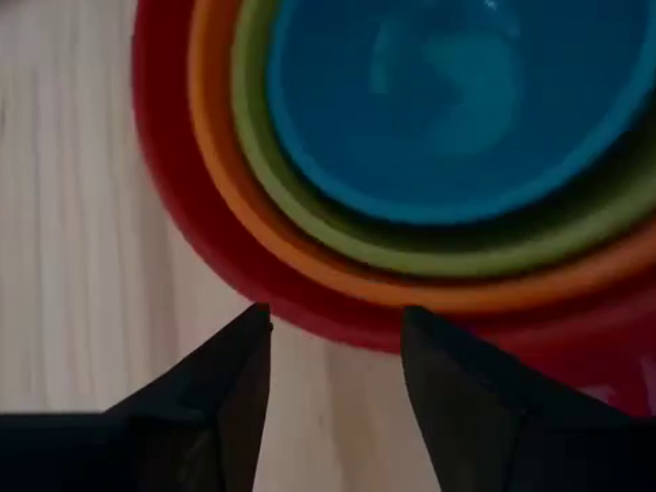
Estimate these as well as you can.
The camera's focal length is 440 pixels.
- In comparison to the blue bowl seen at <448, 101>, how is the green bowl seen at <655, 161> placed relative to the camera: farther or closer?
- Closer.
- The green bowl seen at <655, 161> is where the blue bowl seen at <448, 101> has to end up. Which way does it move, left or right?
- Right.
